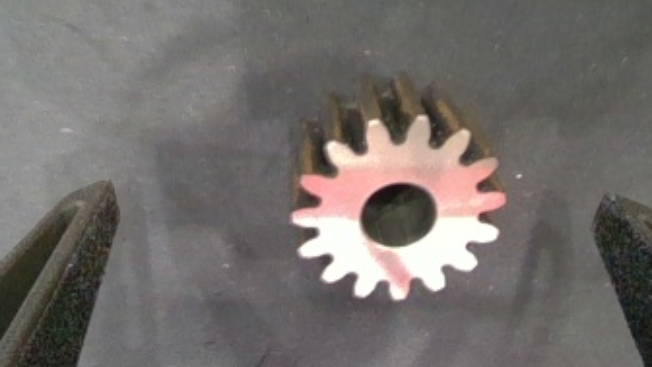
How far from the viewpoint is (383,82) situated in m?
0.141

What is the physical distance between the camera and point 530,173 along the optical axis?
6.09 inches

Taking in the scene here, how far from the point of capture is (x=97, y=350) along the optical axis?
172 mm

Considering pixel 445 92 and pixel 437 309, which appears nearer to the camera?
pixel 445 92

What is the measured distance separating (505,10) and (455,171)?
0.124 ft

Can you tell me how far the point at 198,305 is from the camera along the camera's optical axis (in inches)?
6.59

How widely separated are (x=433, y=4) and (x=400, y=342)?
0.093 m

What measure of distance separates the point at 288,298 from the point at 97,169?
0.059 meters

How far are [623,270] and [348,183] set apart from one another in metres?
0.053

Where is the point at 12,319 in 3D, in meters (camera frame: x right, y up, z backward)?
(-0.045, -0.019, -0.087)

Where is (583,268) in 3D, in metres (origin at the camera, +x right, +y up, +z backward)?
(0.069, -0.023, -0.170)

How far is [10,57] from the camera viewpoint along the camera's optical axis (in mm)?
133

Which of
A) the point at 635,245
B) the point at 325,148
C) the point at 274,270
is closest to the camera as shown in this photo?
the point at 635,245

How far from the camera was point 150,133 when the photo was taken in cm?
14.3

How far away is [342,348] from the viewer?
17.8 cm

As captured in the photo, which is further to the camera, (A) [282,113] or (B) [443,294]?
(B) [443,294]

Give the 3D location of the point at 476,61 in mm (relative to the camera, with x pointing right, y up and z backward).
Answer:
(33, 26, -141)

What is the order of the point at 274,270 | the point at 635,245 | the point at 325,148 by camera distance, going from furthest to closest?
the point at 274,270 > the point at 325,148 > the point at 635,245

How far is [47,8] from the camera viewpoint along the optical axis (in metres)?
0.129

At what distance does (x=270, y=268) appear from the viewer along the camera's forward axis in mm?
163

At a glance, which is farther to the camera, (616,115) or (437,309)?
(437,309)
